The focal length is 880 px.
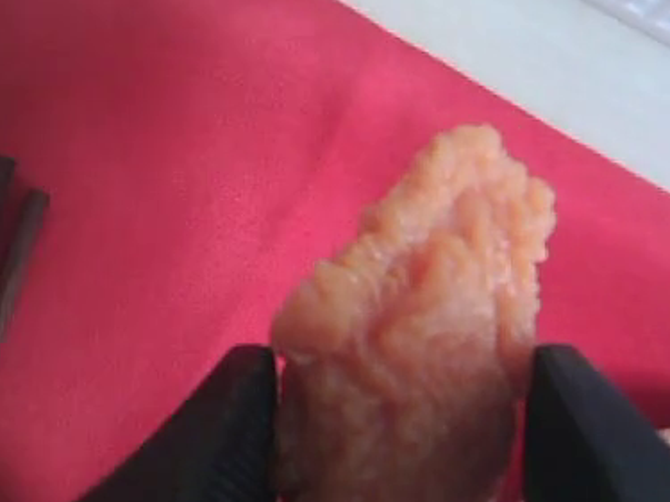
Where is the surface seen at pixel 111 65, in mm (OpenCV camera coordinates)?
(-48, -40, 192)

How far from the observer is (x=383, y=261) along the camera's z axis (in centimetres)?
10.8

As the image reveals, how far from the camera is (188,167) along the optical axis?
192mm

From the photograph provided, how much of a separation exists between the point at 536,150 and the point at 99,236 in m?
0.097

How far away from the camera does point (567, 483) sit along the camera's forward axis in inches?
3.82

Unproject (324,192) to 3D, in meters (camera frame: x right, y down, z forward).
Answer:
(-0.002, -0.013, 0.194)

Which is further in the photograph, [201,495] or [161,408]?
[161,408]

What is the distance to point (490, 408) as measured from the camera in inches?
4.26

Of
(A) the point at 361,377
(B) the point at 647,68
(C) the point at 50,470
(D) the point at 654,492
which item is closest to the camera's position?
(D) the point at 654,492

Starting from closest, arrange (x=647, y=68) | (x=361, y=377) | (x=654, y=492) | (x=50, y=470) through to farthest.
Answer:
(x=654, y=492)
(x=361, y=377)
(x=50, y=470)
(x=647, y=68)

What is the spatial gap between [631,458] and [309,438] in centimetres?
3.7

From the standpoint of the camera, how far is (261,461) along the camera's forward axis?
0.108m

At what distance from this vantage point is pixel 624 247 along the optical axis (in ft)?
0.642

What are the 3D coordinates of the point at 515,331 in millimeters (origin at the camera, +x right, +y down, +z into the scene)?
(23, 10, 112)

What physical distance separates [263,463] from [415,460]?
0.061 ft

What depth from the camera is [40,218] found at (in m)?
0.188

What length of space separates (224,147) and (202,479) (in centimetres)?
11.6

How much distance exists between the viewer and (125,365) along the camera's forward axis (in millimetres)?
188

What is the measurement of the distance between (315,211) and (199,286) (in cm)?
2.9

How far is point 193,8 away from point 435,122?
5.9cm

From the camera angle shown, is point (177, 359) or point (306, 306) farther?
point (177, 359)

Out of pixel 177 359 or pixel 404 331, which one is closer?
pixel 404 331

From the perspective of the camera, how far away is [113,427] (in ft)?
0.612
